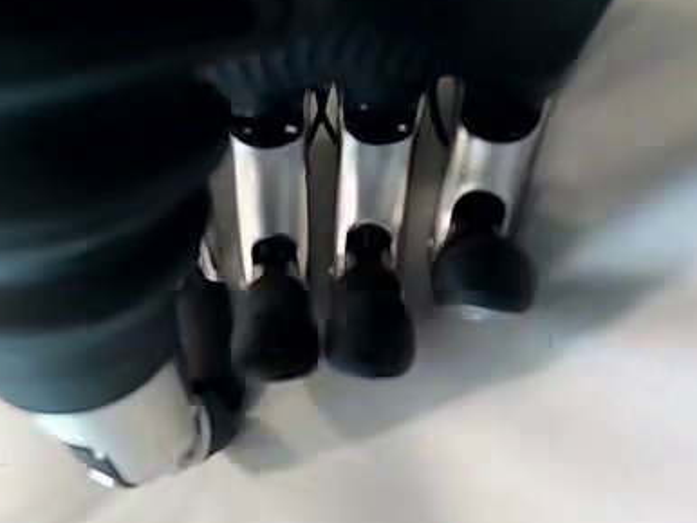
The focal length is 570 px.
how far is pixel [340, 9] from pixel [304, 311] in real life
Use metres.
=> 0.079 m
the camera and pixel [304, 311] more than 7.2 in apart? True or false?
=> false
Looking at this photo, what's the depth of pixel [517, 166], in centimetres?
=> 12.9 cm
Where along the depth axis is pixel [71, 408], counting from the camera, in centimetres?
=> 9.3 cm
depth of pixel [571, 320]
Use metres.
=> 0.156 m
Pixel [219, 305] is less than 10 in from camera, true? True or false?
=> true
